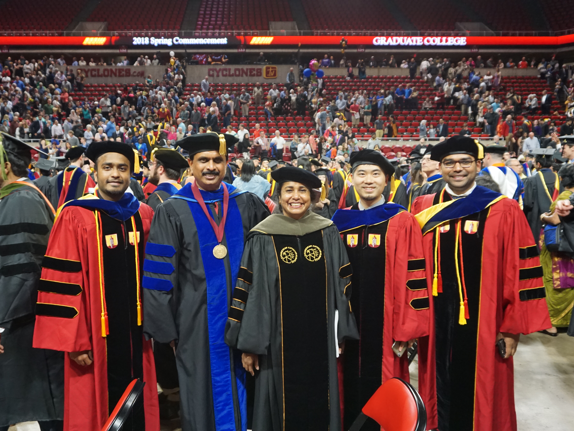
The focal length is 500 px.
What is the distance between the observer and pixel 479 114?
20.0m

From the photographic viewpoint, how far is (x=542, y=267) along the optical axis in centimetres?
448

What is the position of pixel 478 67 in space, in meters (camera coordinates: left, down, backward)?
(-9.59, -7.41, -25.89)

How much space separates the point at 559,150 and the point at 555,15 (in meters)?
20.8

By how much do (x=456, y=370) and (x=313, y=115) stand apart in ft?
59.2

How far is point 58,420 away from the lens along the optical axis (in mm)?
3012

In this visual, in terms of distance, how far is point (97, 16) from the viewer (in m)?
29.1

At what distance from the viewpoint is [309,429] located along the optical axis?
289 centimetres

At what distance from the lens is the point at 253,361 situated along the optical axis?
9.23 ft

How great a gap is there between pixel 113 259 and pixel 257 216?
913 mm

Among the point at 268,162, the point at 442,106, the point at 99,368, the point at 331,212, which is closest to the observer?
the point at 99,368

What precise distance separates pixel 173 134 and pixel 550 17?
25.1 m

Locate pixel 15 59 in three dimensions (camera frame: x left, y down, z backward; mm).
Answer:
(14426, -8313, -25624)

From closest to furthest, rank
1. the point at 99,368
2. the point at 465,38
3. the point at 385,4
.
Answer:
the point at 99,368, the point at 465,38, the point at 385,4

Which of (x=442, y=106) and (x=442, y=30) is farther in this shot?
(x=442, y=30)

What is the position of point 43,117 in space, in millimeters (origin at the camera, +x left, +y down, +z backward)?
(8992, -3628, -17850)

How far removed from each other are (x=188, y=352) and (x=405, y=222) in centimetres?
152

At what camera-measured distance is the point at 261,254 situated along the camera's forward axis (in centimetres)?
285

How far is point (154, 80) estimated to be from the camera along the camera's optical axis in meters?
23.5

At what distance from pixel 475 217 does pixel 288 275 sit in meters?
1.23

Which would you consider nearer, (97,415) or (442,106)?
(97,415)

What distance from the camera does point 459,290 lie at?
3195mm
